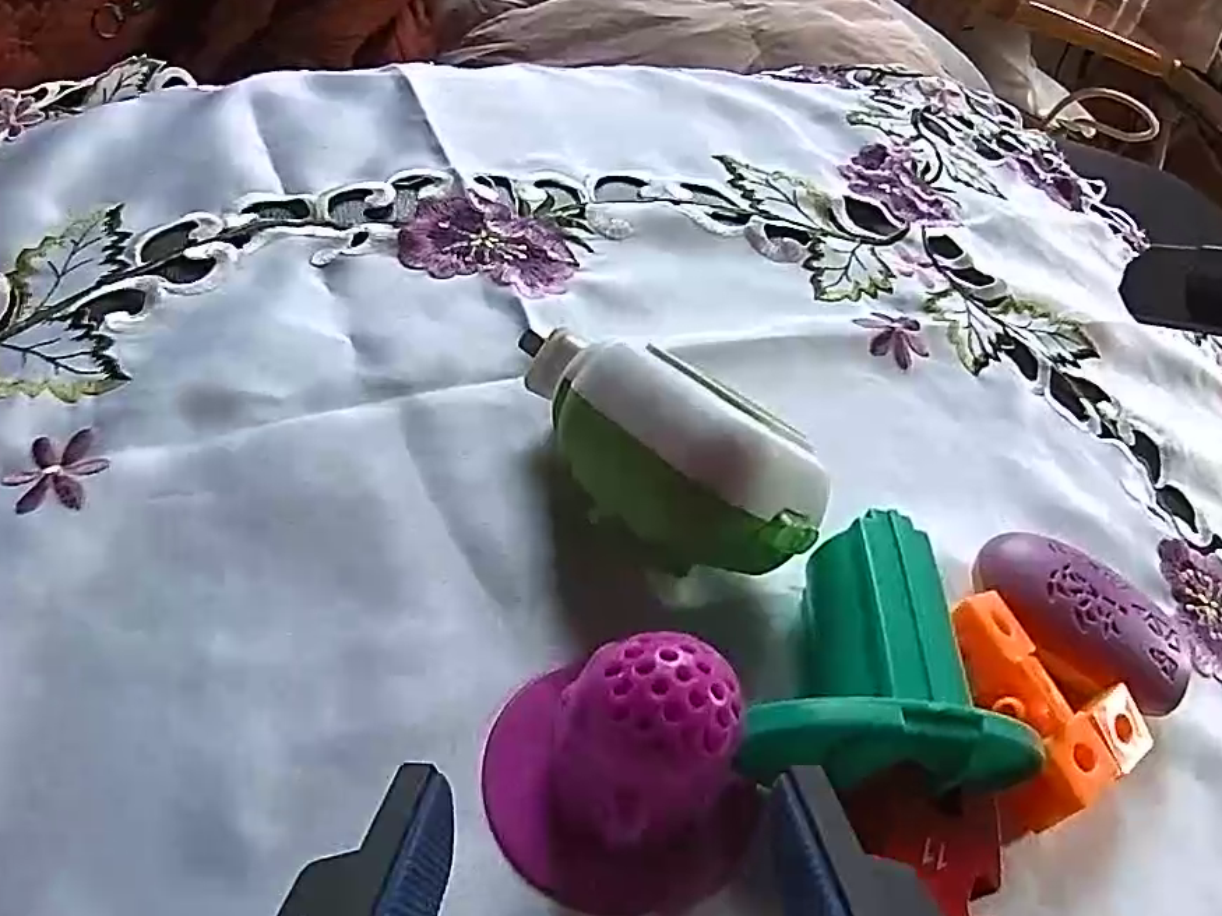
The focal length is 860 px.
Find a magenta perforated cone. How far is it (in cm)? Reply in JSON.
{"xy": [629, 770], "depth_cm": 13.8}
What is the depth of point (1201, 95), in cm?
115.1
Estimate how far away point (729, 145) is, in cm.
34.0
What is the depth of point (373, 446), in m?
0.20
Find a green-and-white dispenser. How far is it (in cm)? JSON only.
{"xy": [685, 462], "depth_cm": 16.6}
